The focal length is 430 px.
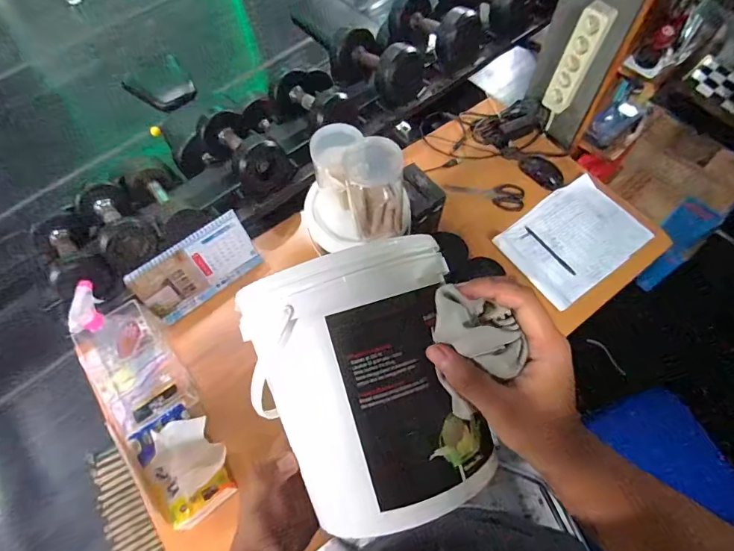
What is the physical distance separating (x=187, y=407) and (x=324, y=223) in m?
0.44

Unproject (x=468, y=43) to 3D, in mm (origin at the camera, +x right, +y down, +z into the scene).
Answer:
(286, -655, 1204)

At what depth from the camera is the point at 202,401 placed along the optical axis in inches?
32.96

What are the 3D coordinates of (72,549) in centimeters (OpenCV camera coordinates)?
(-104.5, 97.1, 151.1)

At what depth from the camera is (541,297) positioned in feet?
3.07

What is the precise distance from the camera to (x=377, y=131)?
3.854 feet

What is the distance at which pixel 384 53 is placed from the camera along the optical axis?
3.526ft

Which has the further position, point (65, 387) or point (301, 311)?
point (65, 387)

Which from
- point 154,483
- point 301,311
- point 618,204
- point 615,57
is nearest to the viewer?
point 301,311

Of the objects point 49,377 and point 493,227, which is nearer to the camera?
point 493,227

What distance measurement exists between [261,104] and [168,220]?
664 mm

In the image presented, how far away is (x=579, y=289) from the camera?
3.086ft

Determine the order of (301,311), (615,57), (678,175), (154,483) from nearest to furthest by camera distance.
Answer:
(301,311)
(154,483)
(615,57)
(678,175)

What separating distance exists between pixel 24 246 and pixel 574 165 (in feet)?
8.14

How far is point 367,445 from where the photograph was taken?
11.86 inches

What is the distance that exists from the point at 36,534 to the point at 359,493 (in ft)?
6.18

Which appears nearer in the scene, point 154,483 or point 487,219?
point 154,483

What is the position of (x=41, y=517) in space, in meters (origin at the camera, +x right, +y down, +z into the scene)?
(-1.199, 0.889, 1.567)

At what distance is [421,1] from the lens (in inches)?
51.08

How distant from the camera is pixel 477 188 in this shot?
110.0 cm

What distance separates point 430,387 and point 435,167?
0.92 meters

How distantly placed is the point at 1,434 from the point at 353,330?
82.18 inches

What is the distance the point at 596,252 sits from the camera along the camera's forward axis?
3.265ft
